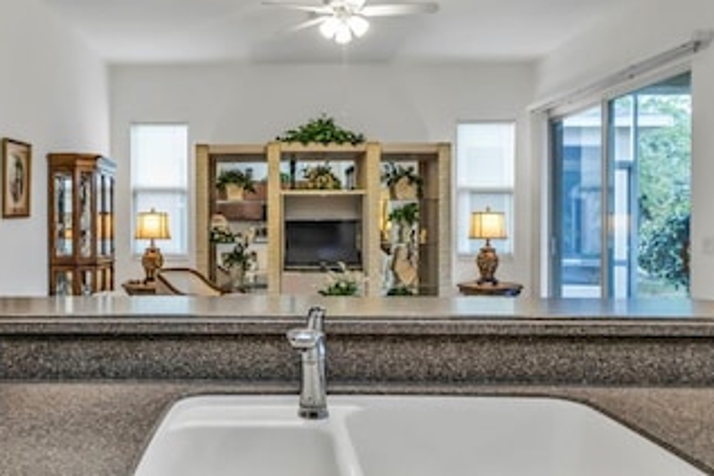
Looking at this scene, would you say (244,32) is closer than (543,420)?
No

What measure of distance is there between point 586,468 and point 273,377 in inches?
24.6

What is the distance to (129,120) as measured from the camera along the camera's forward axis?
7.16 meters

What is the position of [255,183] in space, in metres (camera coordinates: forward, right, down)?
(7.23, -1.00, -0.53)

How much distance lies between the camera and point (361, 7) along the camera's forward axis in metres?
4.75

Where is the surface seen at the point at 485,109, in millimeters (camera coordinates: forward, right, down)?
(7717, 1212, -1262)

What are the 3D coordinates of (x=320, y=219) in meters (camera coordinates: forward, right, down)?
(7.32, -0.37, -0.17)

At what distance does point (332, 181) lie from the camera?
281 inches

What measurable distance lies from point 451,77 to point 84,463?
701 centimetres

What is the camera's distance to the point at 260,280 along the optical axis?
23.5 ft

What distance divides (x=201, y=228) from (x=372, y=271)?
166cm

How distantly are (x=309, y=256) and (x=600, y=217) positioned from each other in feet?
8.33

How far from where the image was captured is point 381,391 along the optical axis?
1561mm

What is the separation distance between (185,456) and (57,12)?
477 cm

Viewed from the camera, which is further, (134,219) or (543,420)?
(134,219)

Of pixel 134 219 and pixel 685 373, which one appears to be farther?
pixel 134 219

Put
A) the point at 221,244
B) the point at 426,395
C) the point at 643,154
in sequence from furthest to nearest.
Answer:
the point at 221,244
the point at 643,154
the point at 426,395

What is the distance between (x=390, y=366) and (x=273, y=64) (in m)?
6.06

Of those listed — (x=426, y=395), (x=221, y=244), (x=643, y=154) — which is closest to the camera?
(x=426, y=395)

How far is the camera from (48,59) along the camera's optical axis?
510 cm

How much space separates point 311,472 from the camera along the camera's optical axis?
4.75 feet

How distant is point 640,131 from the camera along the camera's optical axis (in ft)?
19.5

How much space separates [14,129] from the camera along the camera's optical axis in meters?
4.44
